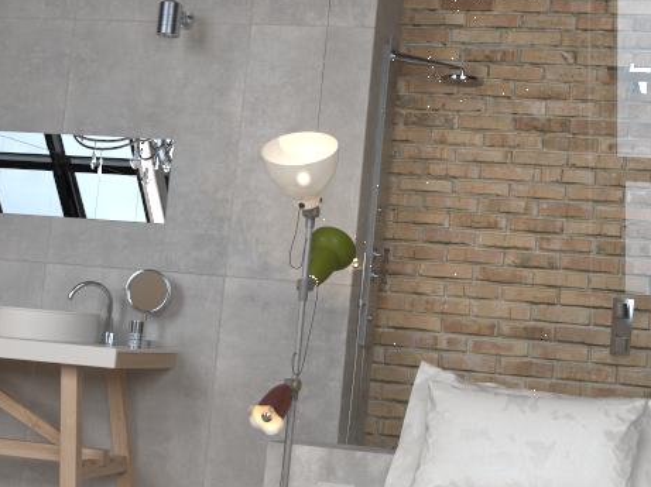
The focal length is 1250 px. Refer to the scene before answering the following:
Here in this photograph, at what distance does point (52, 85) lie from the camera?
19.4 ft

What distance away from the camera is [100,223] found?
5.76 meters

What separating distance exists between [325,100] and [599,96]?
1.05 m

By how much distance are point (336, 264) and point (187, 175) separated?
4.47ft

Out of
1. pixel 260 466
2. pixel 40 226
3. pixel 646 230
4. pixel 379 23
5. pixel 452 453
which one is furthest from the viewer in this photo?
pixel 40 226

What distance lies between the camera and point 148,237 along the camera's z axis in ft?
18.6

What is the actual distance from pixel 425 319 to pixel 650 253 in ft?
2.80

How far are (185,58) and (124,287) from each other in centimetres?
106

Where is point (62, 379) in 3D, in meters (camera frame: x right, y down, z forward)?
(-1.05, 0.54, 5.21)

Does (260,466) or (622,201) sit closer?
(622,201)

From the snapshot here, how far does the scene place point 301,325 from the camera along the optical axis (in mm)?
4365

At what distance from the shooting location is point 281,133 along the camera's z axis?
553 centimetres

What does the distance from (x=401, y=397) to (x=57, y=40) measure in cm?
251

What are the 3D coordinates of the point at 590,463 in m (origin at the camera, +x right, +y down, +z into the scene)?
(0.81, 0.67, 3.77)

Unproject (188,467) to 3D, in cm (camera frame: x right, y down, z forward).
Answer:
(-58, 96, 552)

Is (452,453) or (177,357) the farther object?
(177,357)

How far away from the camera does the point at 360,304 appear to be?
15.4ft

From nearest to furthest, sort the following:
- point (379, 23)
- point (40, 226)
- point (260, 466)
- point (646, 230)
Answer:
1. point (646, 230)
2. point (379, 23)
3. point (260, 466)
4. point (40, 226)

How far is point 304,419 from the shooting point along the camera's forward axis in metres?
4.71

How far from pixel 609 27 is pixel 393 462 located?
1748mm

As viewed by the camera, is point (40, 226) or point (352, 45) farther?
point (40, 226)

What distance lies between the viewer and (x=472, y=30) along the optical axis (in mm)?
4650

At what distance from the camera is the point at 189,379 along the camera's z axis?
18.2ft
